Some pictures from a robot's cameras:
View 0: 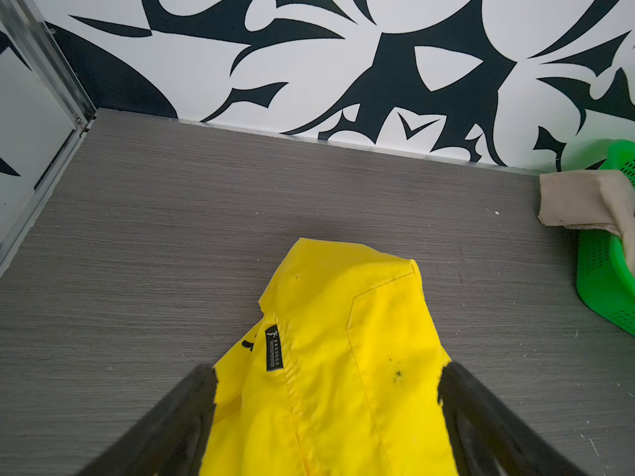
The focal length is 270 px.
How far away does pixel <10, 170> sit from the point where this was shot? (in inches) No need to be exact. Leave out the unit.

15

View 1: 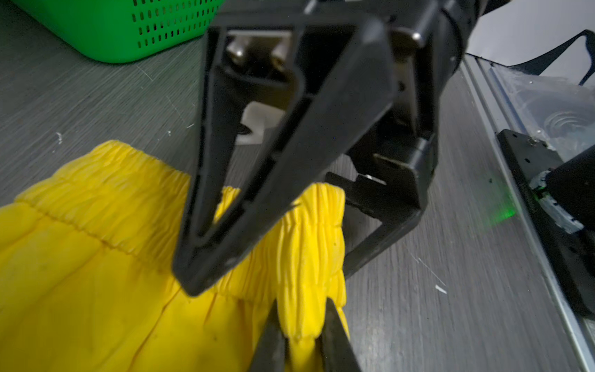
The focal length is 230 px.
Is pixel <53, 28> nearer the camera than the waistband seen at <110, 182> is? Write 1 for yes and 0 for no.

0

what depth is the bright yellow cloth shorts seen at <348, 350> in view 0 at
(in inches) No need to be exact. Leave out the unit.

9

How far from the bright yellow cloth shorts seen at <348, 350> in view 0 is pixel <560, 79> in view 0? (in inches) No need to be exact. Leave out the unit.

22

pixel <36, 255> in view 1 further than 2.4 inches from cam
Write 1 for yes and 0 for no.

1

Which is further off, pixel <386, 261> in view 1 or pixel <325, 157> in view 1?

pixel <386, 261> in view 1

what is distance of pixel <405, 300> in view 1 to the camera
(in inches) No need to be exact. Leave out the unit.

6

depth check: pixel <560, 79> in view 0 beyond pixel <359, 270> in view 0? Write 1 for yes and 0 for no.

1

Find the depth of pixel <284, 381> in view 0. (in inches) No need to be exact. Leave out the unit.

9

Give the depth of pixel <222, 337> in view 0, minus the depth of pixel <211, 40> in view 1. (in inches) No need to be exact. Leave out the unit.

10

